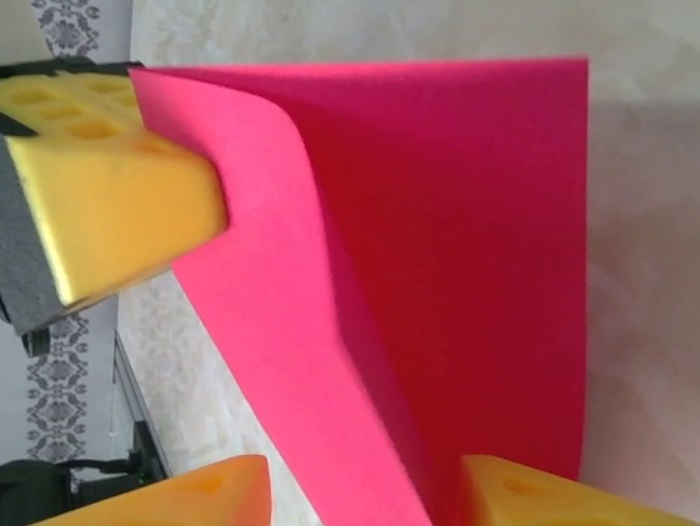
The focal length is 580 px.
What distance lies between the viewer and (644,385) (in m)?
0.117

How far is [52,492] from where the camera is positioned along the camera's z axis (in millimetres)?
449

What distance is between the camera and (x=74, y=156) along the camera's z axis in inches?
4.10

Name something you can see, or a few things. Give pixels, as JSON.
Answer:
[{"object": "paper", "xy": [480, 227]}]

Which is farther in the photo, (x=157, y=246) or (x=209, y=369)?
(x=209, y=369)

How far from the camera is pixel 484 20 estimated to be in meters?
0.159

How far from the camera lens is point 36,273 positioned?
110 mm

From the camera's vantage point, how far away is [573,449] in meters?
0.127

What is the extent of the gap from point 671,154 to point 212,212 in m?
0.090

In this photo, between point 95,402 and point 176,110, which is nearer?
point 176,110

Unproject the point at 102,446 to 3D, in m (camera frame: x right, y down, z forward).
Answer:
(-0.331, 0.246, 0.782)

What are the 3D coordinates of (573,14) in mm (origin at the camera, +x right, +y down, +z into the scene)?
(52, -58, 133)

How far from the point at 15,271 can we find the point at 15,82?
4.6 cm

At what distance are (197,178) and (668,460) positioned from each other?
0.106 metres

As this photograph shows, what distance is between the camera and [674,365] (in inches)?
4.38

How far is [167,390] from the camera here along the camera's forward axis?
1.610 feet

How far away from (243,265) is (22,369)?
72.7 cm
